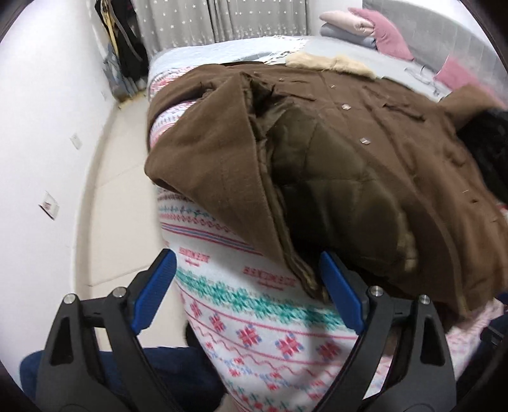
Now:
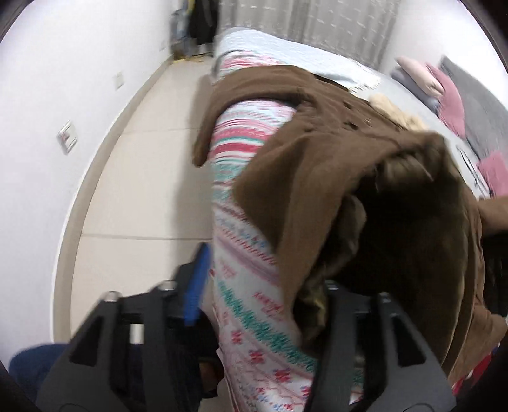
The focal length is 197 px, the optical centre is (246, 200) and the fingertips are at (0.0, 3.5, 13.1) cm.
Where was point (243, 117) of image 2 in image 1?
[162, 125]
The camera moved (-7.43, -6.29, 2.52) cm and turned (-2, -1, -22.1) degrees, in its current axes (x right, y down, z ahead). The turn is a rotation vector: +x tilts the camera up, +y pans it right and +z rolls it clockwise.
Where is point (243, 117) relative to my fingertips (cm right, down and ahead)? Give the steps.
In image 1: (162, 125)
Lens distortion: too large to triangulate
Depth by eye ~ 26.6 cm
Right of the camera ~ -0.4 cm
Down from the camera ~ -12.0 cm
From the fingertips = (right, down, depth) - fingertips = (-0.4, -12.0, 26.6) - (0.0, 3.5, 13.1) = (-0.4, -15.5, 13.5) cm
Between the fingers? no
